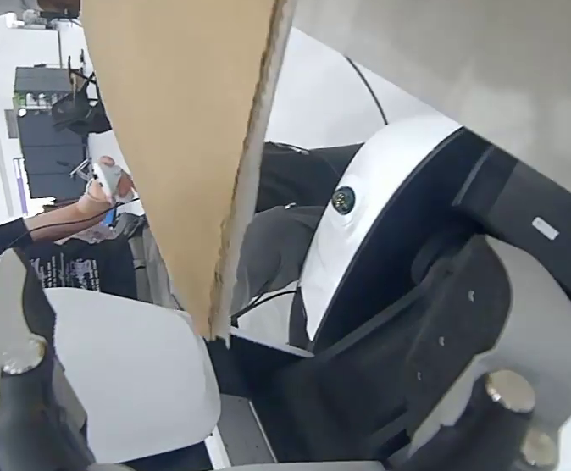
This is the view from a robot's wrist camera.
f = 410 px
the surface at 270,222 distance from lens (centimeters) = 84.7
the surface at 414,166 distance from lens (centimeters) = 56.3
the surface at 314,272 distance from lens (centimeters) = 79.4
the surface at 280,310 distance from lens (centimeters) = 94.5
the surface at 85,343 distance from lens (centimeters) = 34.3
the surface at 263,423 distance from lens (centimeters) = 64.2
